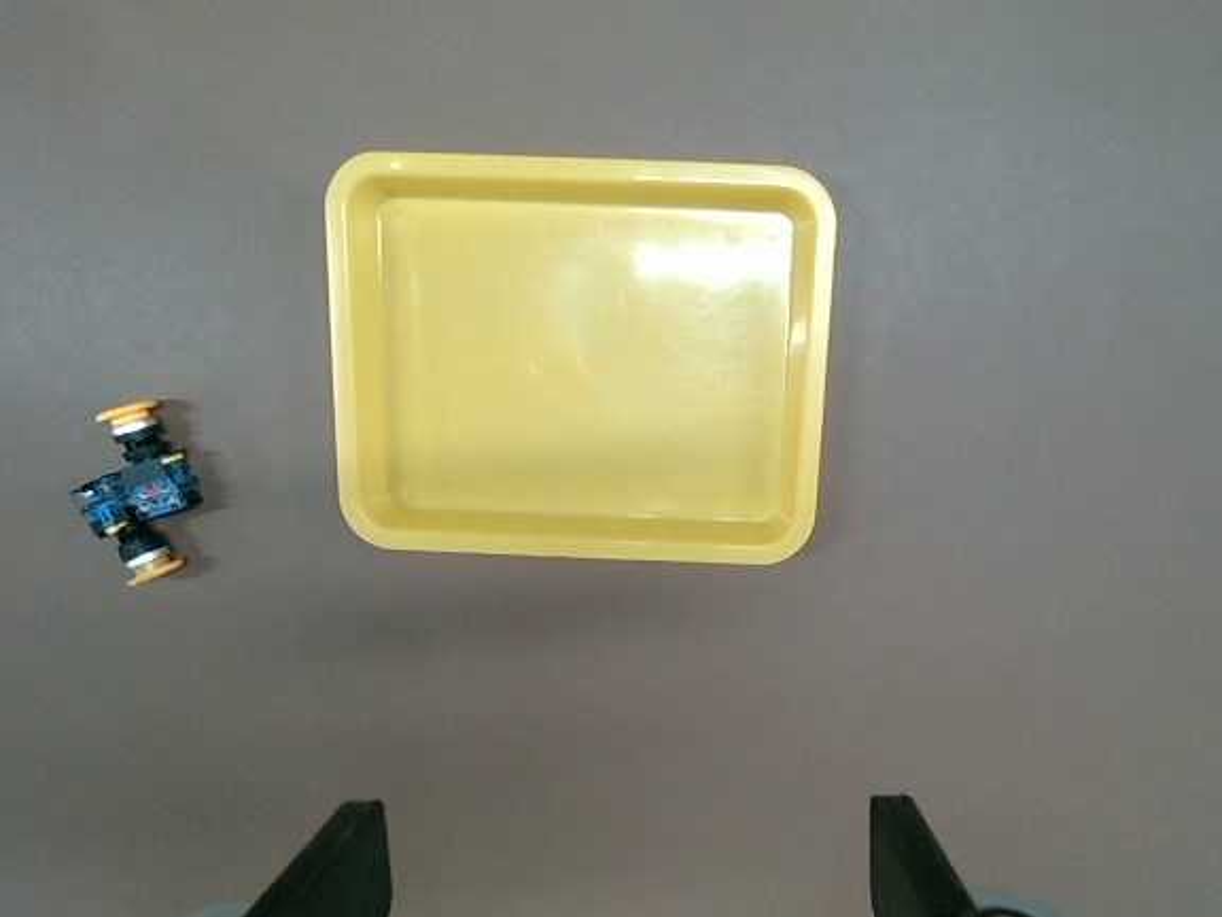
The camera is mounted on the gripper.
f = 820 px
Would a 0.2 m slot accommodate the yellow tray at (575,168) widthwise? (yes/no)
No
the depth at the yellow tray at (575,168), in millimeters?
Maybe 524 mm.
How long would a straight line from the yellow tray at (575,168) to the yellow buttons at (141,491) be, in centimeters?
Around 37.8 cm.
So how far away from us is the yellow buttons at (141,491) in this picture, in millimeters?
573 mm or so.
